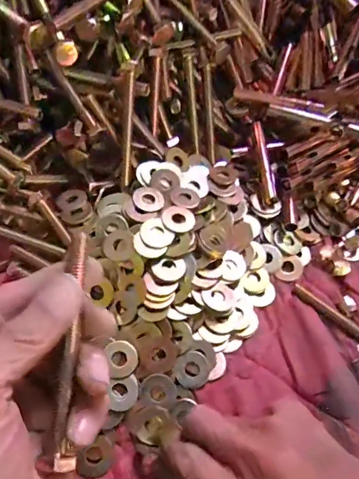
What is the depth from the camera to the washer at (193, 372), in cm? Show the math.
Opposite edges: (191, 350), (191, 389)
Real size parallel to the image plane ≈ 2.7 cm
Size in pixels = 389 - 350 = 39 px
Focal length ≈ 410 px
Distance = focal length · real size / size in pixels = 410 · 2.7 / 39 = 28.4 cm
